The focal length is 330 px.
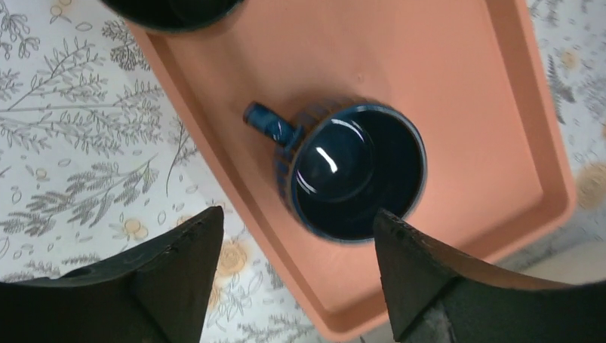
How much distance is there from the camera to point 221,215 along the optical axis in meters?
0.144

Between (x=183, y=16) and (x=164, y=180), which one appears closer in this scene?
(x=183, y=16)

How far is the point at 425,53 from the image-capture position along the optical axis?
0.229 meters

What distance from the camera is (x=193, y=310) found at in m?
0.107

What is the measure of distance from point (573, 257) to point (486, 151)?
0.135 m

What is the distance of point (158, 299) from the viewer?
0.081 m

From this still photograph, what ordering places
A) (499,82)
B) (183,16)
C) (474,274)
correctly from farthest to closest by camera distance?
(499,82) > (183,16) > (474,274)

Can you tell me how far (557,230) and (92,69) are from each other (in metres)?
0.408

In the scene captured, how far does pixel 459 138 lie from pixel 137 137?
23.5 cm

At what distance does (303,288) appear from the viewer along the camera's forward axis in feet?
0.769

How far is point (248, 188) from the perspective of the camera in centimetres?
22.6

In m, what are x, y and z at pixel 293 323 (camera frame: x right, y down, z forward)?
(-0.008, 0.130, 0.276)

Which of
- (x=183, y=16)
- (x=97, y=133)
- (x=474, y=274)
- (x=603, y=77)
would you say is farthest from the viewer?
(x=603, y=77)

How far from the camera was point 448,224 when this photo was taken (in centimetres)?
26.3

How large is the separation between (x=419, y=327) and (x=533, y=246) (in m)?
0.286

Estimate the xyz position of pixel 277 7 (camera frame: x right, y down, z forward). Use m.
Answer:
(-0.016, -0.104, 0.205)

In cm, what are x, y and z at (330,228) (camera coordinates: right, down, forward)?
(1.5, 3.1, 17.8)

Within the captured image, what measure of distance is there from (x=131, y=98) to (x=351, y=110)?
0.493 ft

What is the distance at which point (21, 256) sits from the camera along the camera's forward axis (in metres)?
0.225

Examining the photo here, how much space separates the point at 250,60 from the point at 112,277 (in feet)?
0.557

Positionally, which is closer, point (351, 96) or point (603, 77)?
point (351, 96)

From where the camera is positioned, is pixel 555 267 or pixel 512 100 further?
pixel 555 267

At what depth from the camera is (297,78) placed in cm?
21.7
